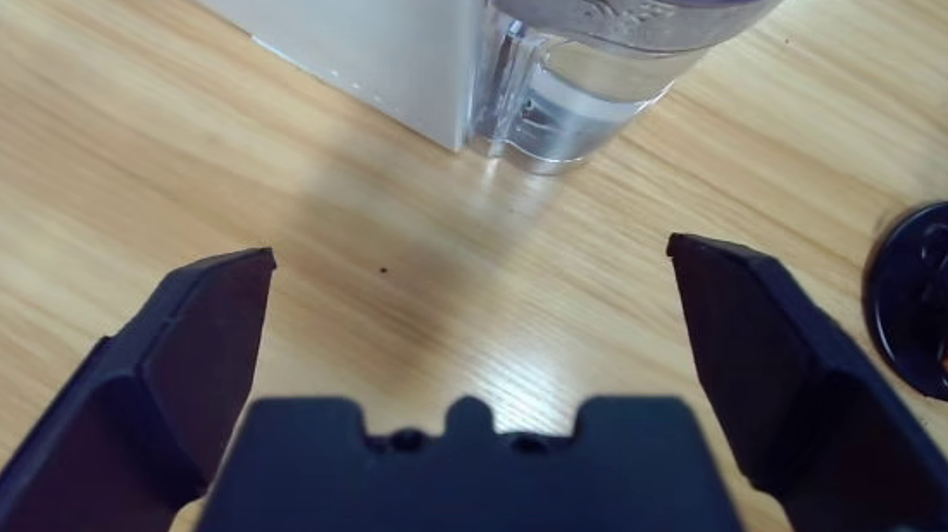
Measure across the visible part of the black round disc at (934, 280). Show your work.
Physical size ≈ 10.5 cm
Endpoints: (934, 204), (934, 396)
Size in pixels = 396 - 204 = 192 px
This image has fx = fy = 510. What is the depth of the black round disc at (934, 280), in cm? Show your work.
Depth = focal length · physical size / size in pixels = 510 · 10.5 / 192 = 27.9 cm
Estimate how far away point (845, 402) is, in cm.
7.2
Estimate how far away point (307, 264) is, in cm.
26.8
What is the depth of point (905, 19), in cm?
29.0
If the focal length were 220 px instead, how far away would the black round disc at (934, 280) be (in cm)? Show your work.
Depth = focal length · physical size / size in pixels = 220 · 10.5 / 192 = 12.0 cm
